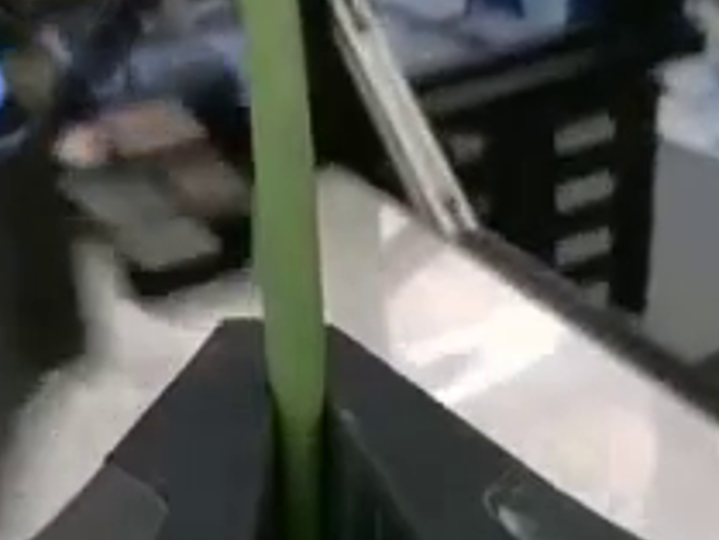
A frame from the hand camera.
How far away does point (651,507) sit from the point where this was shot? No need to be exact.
Roughly 41 cm.

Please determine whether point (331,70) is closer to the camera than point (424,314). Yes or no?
No.

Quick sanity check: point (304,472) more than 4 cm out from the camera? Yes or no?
Yes.

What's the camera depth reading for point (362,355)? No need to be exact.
Roughly 10 cm.

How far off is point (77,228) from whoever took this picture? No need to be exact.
Roughly 22 cm.

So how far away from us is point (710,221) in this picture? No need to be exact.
Roughly 221 cm.

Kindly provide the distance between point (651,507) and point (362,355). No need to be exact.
Roughly 34 cm.

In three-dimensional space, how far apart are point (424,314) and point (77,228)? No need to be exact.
Roughly 32 cm.

